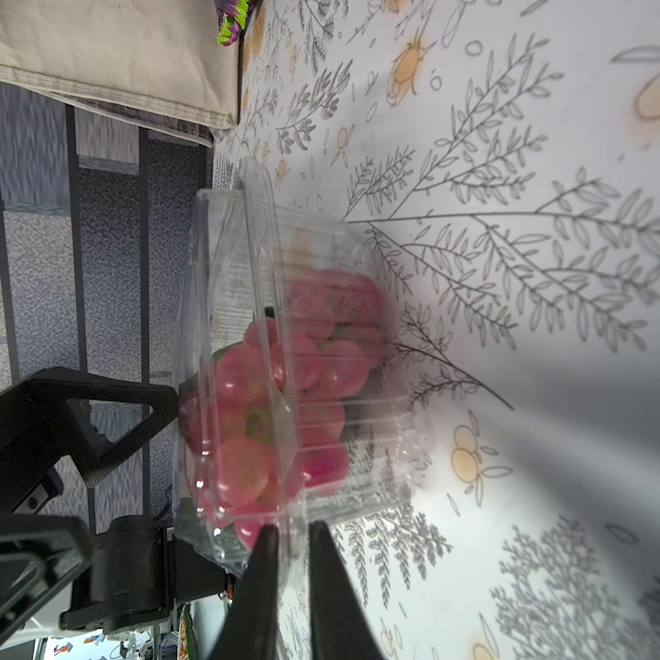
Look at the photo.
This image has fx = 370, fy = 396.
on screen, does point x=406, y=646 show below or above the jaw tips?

below

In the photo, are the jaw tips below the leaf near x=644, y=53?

yes

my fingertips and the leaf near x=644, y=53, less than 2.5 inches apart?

no

